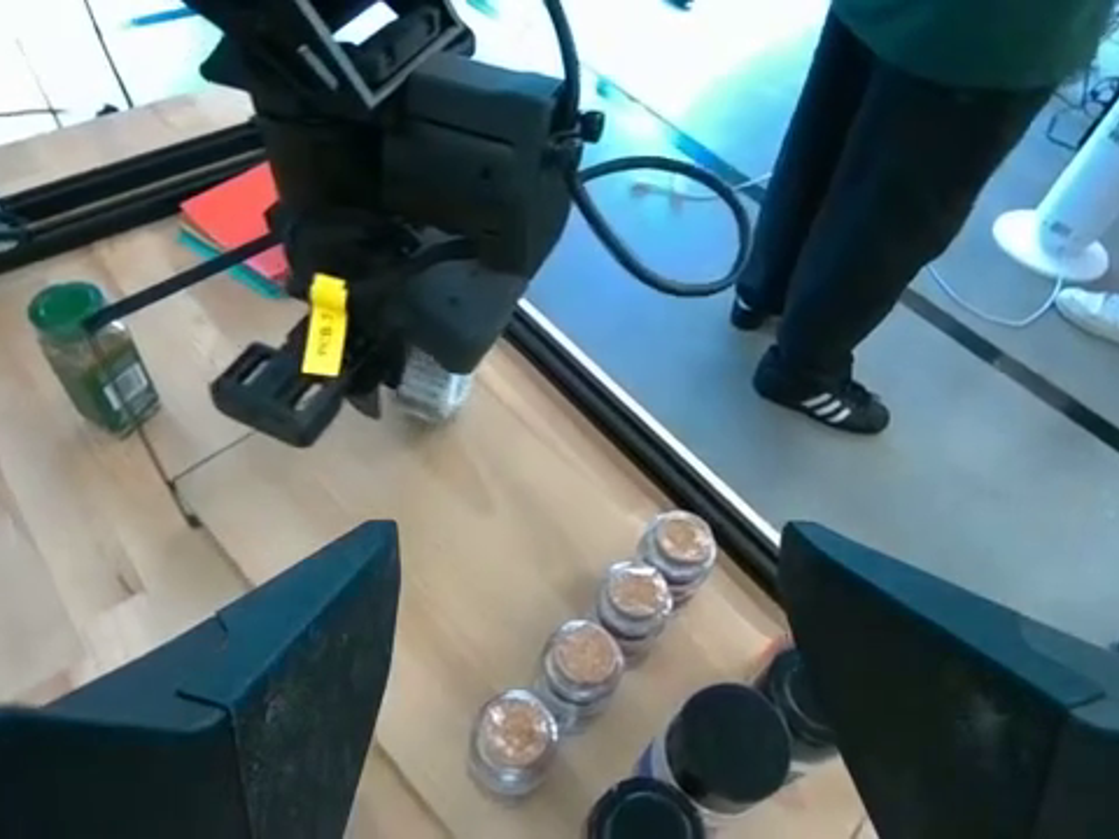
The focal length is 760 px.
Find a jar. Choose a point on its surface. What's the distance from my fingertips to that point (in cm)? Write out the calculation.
Where the fingertips would meet: pixel (596, 551), depth ≈ 10.9 cm
Jar: pixel (96, 362), depth ≈ 47.4 cm
Forward = object depth − fingertip depth = 47.4 − 10.9 = 36.5 cm
Right of the fingertips ≈ -28.1 cm
Down from the fingertips ≈ -5.7 cm
Distance = √(forward² + right² + down²) = √(36.5² + (-28.1)² + (-5.7)²) = 46.4 cm
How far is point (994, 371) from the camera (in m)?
1.79
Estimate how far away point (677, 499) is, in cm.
53.5
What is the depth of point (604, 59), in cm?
260.7
